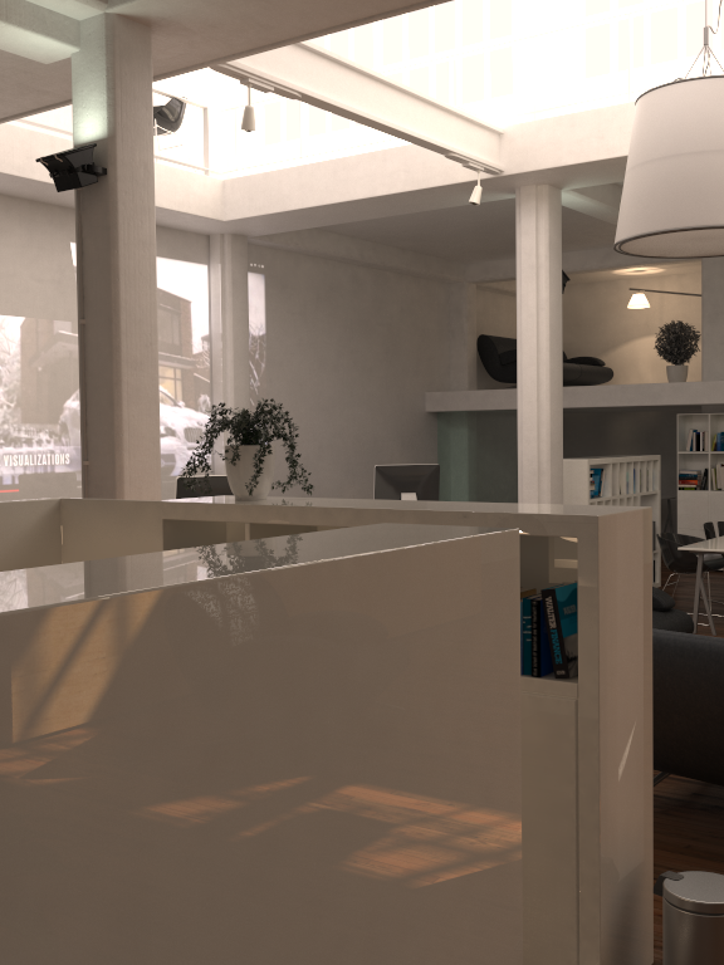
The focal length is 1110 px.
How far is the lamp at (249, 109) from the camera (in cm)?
870.9
